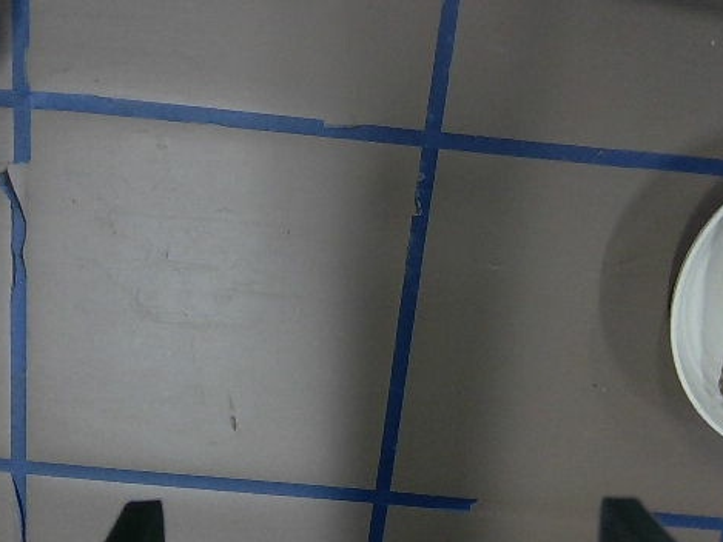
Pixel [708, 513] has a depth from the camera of 502 mm.
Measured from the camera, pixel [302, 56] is 408 mm away.
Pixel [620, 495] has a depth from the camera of 493 mm.
